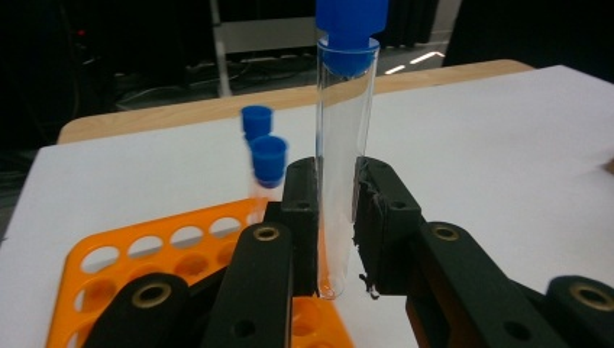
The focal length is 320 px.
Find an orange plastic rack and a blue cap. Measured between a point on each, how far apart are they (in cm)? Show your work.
Orange plastic rack: pixel (126, 257), depth ≈ 17.0 cm
Blue cap: pixel (270, 147), depth ≈ 13.7 cm
Gap in the image plane ≈ 10.0 cm
Depth gap = 17.0 - 13.7 = 3.3 cm
Straight-line distance = sqrt(gap in the image plane^2 + depth gap^2) = sqrt(10.0^2 + 3.3^2) = 10.5 cm
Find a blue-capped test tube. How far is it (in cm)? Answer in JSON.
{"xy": [351, 18], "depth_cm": 5.9}
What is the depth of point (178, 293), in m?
0.058
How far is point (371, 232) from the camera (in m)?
0.082
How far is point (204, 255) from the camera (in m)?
0.173
